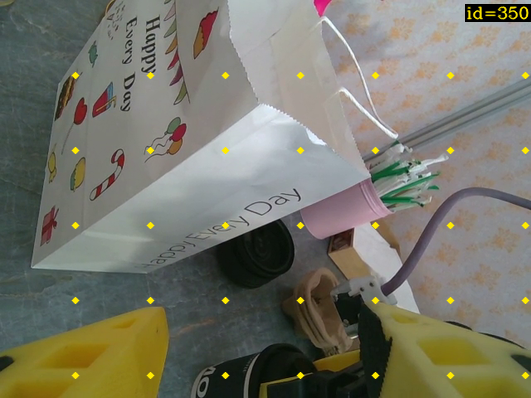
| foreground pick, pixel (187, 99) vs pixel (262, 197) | Pixel (187, 99) |
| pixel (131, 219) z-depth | 0.22 metres |
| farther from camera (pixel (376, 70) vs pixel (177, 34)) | Pixel (376, 70) |
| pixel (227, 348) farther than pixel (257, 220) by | 0.16 metres |
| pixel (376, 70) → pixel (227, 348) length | 0.67 metres |
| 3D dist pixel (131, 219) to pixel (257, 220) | 0.09 metres |
